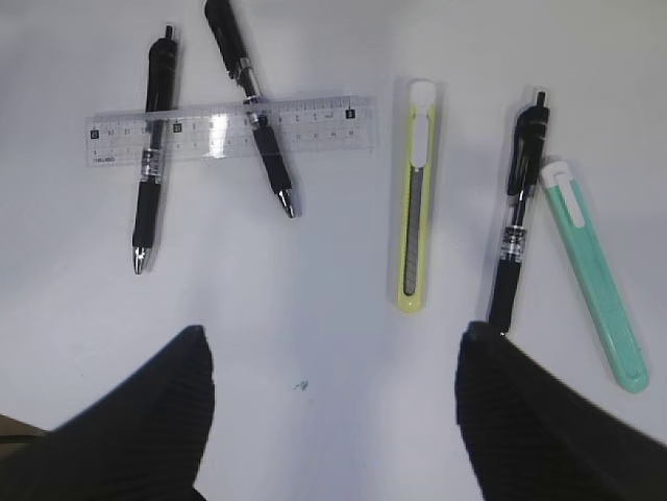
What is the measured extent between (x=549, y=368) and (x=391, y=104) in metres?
0.17

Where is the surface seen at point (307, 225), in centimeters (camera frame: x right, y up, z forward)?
(-1.6, 0.3, 29.6)

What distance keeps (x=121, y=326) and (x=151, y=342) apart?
21 millimetres

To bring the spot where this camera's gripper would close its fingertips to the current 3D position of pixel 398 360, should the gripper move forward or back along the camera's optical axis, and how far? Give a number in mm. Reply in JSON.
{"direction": "forward", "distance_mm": 166}

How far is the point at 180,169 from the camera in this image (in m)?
0.30

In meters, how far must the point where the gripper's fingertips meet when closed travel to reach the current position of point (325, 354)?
0.18

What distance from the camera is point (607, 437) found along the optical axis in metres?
0.07

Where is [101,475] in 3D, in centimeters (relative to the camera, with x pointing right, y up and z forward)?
(-3.0, -3.1, 6.6)

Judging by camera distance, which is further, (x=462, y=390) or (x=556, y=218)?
(x=556, y=218)

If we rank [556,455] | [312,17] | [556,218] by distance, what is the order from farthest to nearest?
[312,17], [556,218], [556,455]

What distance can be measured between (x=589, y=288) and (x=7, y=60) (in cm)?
36.7

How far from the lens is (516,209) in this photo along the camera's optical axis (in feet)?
0.91

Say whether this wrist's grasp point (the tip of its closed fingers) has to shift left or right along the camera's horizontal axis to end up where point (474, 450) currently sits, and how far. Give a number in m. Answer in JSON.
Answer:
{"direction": "right", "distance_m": 0.030}

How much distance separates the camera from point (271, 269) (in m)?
0.30

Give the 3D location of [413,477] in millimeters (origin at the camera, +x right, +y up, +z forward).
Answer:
(43, -136, 284)

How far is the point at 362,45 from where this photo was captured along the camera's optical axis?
11.71 inches

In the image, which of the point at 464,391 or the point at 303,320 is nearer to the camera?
the point at 464,391

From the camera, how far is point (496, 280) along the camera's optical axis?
278 millimetres

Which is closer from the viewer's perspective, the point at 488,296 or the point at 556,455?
the point at 556,455

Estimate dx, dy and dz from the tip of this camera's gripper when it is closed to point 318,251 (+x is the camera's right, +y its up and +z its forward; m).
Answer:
(-0.009, 0.014, 0.173)

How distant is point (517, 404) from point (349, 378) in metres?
0.21

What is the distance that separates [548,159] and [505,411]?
0.22 metres

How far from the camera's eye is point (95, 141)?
0.987 ft

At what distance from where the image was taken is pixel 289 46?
0.30m

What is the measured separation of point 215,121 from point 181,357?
0.713ft

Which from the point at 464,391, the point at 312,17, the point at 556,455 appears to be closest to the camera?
the point at 556,455

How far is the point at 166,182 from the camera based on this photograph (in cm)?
30.6
